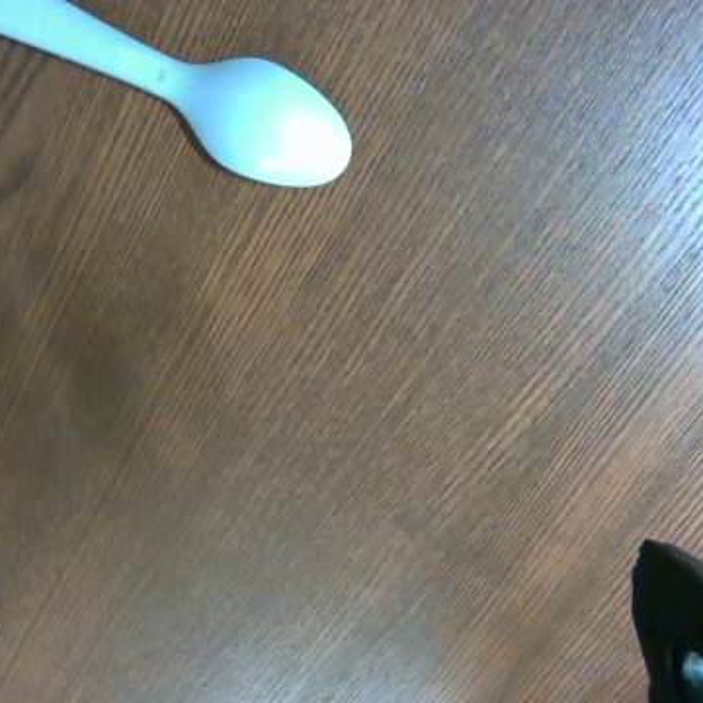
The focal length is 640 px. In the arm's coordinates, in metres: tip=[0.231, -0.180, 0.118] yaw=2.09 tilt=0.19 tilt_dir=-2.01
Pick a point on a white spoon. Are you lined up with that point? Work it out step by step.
White spoon: pixel (268, 125)
Spot straight below the gripper: (338, 351)
Gap right in the picture ≈ -0.023 m
Gap up in the picture ≈ 0.073 m
Picture right, in the arm's axes = (cos(yaw), sin(yaw)) = (cos(2.09), sin(2.09)) = (-0.496, 0.868)
Picture up, in the arm's axes = (-sin(yaw), cos(yaw)) = (-0.868, -0.496)
Move = gap right * picture right + gap up * picture up = -0.023 * (-0.496, 0.868) + 0.073 * (-0.868, -0.496) = (-0.052, -0.056) m
New position = tip + move = (0.231, -0.180) + (-0.052, -0.056) = (0.179, -0.236) m
Distance to move = sqrt((-0.052)^2 + (-0.056)^2) = 0.076 m
Lined up (within 0.02 m)? 0.076 >= 0.02, so no
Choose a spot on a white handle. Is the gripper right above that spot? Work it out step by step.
White handle: pixel (94, 47)
Spot straight below the gripper: (338, 351)
Gap right in the picture ≈ -0.078 m
Gap up in the picture ≈ 0.096 m
Picture right, in the arm's axes = (cos(yaw), sin(yaw)) = (cos(2.09), sin(2.09)) = (-0.496, 0.868)
Picture up, in the arm's axes = (-sin(yaw), cos(yaw)) = (-0.868, -0.496)
Move = gap right * picture right + gap up * picture up = -0.078 * (-0.496, 0.868) + 0.096 * (-0.868, -0.496) = (-0.045, -0.115) m
New position = tip + move = (0.231, -0.180) + (-0.045, -0.115) = (0.186, -0.295) m
Distance to move = sqrt((-0.045)^2 + (-0.115)^2) = 0.123 m
Lined up (within 0.02 m)? 0.123 >= 0.02, so no
